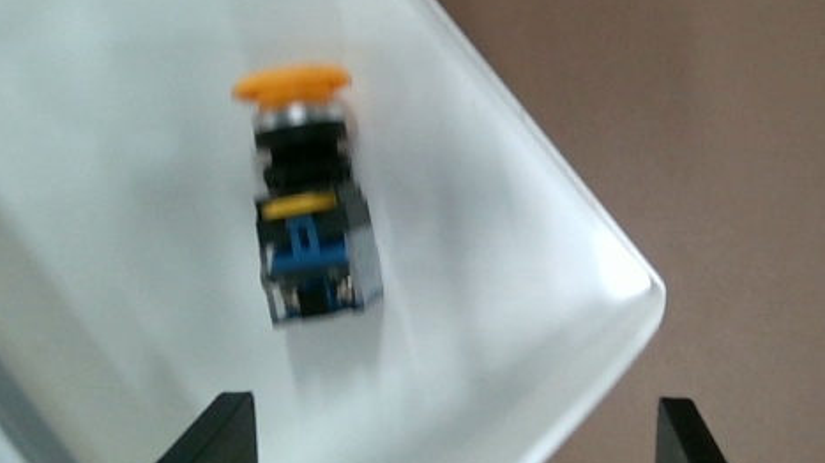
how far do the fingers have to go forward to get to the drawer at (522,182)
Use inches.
3 inches
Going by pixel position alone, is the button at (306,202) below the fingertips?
no
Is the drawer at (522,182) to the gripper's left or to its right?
right
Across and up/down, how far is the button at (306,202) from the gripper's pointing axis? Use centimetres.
left by 5 centimetres; up by 4 centimetres
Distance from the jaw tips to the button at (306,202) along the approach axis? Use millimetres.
50 millimetres
